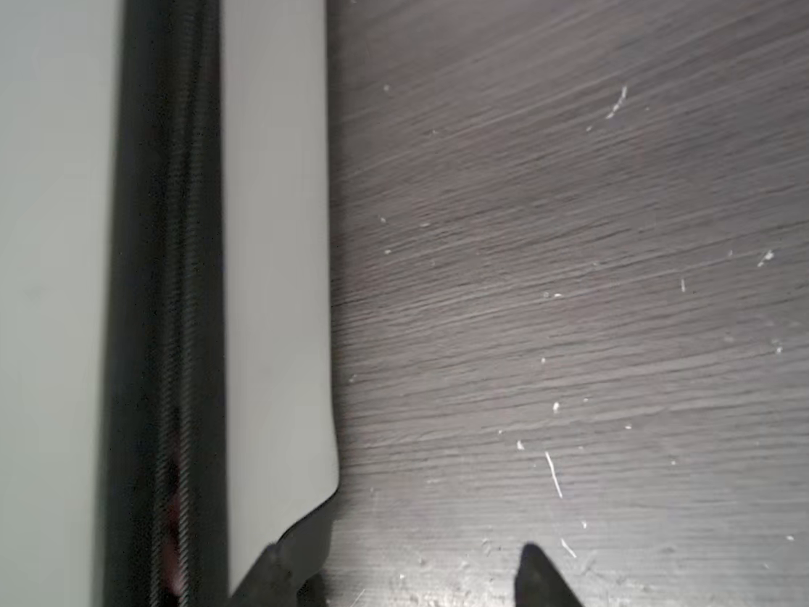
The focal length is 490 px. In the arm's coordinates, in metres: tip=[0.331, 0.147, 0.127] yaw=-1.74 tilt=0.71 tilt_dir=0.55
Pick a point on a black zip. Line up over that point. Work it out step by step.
Black zip: at (160, 227)
Going straight down, the gripper lands at: (541, 432)
Error right in the picture ≈ -0.072 m
Error up in the picture ≈ 0.067 m
Picture right, in the arm's axes = (cos(yaw), sin(yaw)) = (cos(-1.74), sin(-1.74)) = (-0.168, -0.986)
Picture up, in the arm's axes = (-sin(yaw), cos(yaw)) = (0.986, -0.168)
Move = error right × picture right + error up × picture up = -0.072 × (-0.168, -0.986) + 0.067 × (0.986, -0.168) = (0.078, 0.060) m
Goal = tip + move = (0.331, 0.147) + (0.078, 0.060) = (0.409, 0.207) m
Distance to move = √(0.078² + 0.060²) = 0.098 m
Lined up before moving (within 0.02 m)? 0.098 ≥ 0.02, so no
